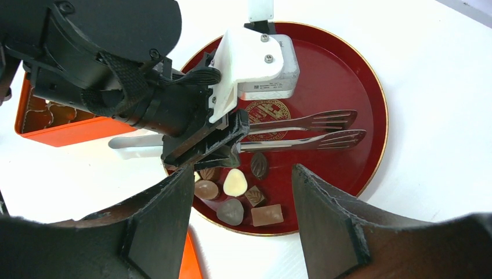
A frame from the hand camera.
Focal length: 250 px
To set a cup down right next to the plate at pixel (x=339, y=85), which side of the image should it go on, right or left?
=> right
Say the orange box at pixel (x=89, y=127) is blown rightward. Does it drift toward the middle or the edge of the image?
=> the middle
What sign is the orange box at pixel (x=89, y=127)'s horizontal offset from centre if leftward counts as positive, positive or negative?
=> positive
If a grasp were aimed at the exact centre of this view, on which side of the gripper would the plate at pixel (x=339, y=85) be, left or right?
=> right
